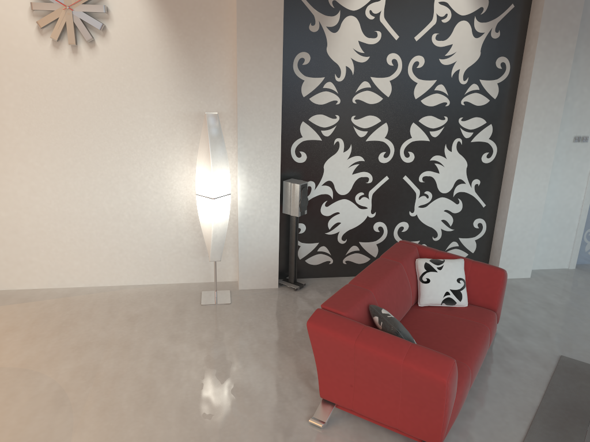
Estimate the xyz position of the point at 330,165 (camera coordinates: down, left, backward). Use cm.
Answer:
(-55, -35, -509)

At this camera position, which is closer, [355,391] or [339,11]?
[355,391]

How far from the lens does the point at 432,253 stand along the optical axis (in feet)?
14.4

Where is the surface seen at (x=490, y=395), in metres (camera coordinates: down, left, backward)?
(1.26, -1.41, -3.69)

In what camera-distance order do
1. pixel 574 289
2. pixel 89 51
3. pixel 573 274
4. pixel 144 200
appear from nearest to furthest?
pixel 89 51 < pixel 144 200 < pixel 574 289 < pixel 573 274

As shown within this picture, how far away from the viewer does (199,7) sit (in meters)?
4.45

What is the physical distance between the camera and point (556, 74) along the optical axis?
491 cm

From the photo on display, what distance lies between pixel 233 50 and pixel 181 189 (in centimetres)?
139

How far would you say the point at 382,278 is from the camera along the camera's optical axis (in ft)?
12.5

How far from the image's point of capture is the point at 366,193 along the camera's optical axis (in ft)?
17.2

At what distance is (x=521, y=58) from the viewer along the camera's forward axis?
5017 mm

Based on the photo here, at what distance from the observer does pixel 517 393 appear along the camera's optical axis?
3.72 meters

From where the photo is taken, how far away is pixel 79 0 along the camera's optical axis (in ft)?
13.8

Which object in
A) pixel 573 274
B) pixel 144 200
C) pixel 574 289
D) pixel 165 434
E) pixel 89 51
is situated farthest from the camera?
pixel 573 274

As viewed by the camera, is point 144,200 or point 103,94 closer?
point 103,94

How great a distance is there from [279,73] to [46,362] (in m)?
3.03

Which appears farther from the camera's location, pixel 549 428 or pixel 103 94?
pixel 103 94

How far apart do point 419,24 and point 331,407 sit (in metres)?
3.50

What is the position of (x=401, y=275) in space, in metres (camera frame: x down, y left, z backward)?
(0.43, -0.83, -4.01)

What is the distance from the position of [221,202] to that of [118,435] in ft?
6.87

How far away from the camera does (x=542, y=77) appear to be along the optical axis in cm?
490

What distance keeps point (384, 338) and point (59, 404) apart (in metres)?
2.24

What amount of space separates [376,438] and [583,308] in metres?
2.93
